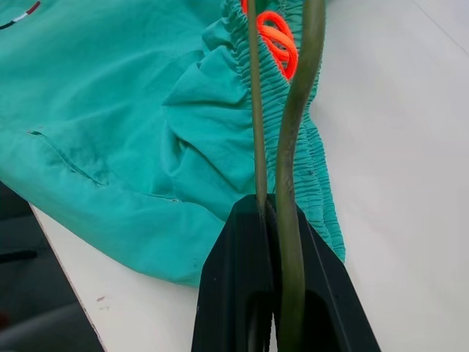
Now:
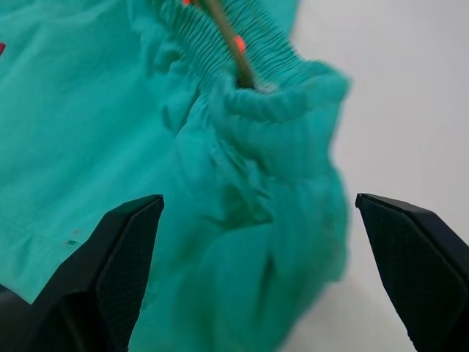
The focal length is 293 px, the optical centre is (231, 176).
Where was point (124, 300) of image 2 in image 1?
on the gripper
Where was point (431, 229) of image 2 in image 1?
on the gripper
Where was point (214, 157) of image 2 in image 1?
moved
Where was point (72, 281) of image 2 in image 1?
on the gripper
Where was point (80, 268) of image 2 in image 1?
on the gripper
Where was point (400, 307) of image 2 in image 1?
on the gripper
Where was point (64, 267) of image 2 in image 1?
on the gripper
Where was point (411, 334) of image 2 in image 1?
on the gripper
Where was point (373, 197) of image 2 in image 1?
on the gripper
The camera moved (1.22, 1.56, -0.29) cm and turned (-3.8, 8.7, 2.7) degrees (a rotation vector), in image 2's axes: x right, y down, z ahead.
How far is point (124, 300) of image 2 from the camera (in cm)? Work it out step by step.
Match in image 1: it moves with the camera, so can't triangulate
Depth ≈ 7.1 cm
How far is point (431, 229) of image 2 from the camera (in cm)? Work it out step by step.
Match in image 1: it moves with the camera, so can't triangulate
Depth ≈ 7.2 cm
